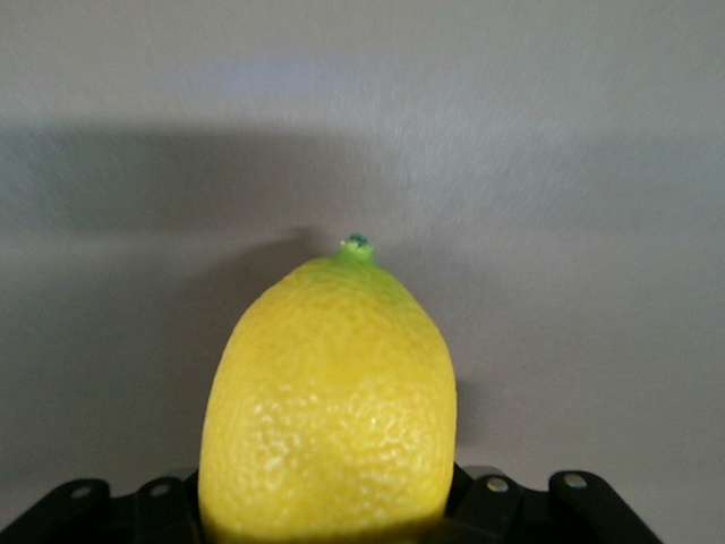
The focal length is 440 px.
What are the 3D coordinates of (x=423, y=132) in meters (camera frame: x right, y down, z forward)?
(0.019, -0.046, 0.142)

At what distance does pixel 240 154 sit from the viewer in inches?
5.42

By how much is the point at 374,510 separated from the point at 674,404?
159 mm

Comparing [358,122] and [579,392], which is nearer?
[358,122]

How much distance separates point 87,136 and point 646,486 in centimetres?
25.3

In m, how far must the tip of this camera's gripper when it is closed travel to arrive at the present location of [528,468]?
0.082

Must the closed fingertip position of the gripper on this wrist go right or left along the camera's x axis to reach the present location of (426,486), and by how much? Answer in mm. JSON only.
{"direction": "right", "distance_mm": 24}

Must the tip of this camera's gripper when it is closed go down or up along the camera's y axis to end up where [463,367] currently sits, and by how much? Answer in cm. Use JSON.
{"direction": "up", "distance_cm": 2.4}

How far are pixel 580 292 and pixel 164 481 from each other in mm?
148

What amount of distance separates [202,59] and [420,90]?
0.221 ft

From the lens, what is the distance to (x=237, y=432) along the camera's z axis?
9.0cm

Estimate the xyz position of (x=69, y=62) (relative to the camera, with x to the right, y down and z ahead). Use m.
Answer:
(-0.086, -0.061, 0.126)

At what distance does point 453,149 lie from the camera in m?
0.145

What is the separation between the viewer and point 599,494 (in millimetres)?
98

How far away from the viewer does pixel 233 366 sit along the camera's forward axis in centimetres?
9.7

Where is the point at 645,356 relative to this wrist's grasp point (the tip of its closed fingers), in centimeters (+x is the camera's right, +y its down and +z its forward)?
(12.2, -2.7, 0.9)

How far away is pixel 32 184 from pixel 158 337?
0.060 meters

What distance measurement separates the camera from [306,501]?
0.083m

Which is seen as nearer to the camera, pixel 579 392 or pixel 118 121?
pixel 118 121

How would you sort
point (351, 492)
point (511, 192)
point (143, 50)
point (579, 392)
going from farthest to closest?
point (579, 392) > point (511, 192) > point (143, 50) > point (351, 492)

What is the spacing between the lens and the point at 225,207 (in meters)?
0.141

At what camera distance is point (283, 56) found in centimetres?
13.2

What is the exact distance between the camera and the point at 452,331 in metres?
0.161

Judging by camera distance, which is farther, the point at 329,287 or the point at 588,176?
the point at 588,176

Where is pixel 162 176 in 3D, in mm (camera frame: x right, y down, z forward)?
(-63, -31, 136)

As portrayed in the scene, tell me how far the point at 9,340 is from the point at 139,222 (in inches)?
2.34

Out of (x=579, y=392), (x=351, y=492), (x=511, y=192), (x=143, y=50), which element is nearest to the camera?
(x=351, y=492)
